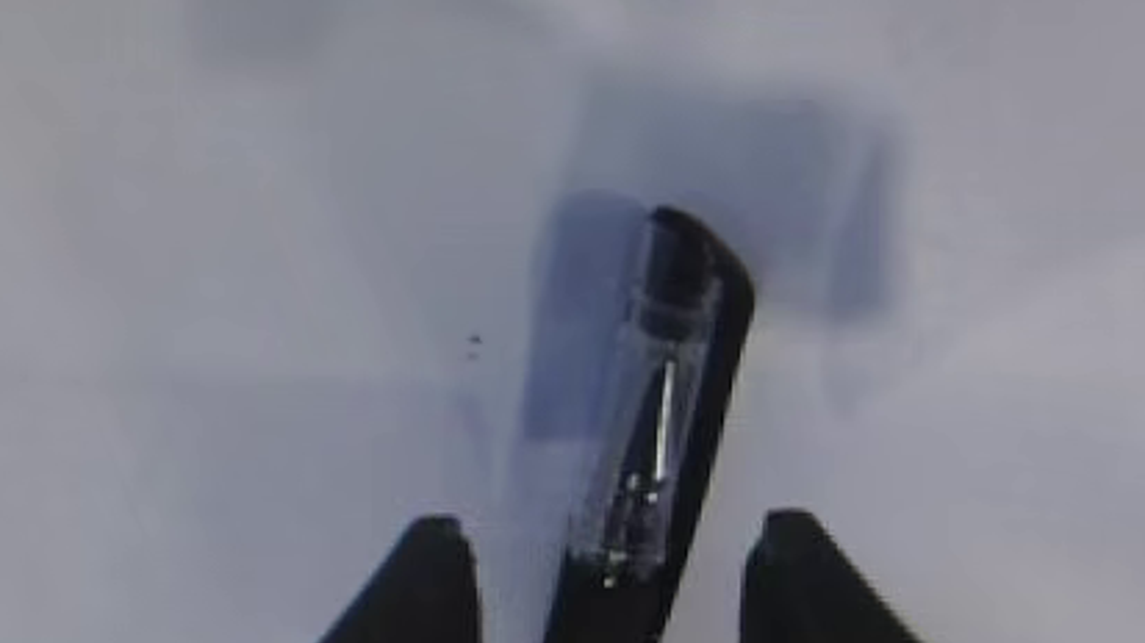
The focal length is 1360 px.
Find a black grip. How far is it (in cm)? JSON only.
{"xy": [597, 633], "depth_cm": 13.9}
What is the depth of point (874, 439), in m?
0.146
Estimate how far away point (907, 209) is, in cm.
13.9
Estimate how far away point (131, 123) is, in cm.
12.8
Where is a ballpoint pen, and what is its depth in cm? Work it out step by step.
Pixel: (677, 347)
Endpoints: (555, 590), (665, 618)
Apparent size = sqrt((665 - 555)^2 + (618 - 590)^2) = 114 px
Actual size ≈ 1.2 cm
Distance = focal length * actual size / apparent size = 1360 * 1.2 / 114 = 14.3 cm
